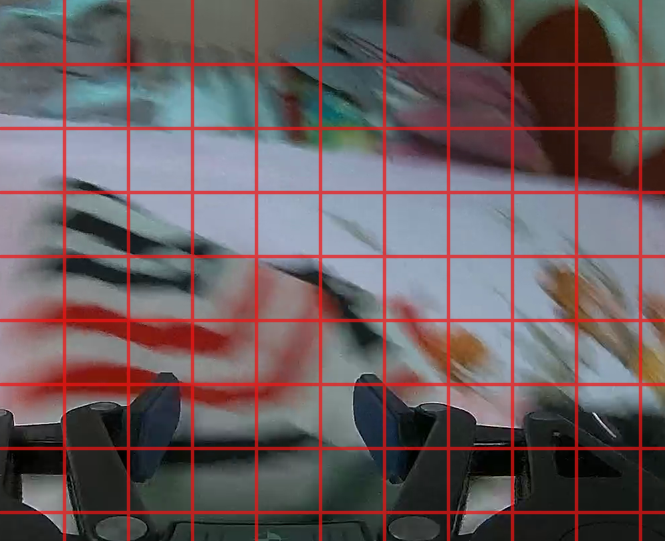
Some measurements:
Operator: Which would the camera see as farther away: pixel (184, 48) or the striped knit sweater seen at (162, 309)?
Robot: pixel (184, 48)
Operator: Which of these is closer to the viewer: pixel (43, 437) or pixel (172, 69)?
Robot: pixel (43, 437)
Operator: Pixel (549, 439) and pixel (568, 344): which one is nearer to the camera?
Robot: pixel (549, 439)
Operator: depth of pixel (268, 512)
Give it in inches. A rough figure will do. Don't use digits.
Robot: nine inches
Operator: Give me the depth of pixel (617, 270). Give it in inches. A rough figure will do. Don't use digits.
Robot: twenty-three inches
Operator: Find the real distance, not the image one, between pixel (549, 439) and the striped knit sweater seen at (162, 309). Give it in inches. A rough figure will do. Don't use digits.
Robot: eleven inches
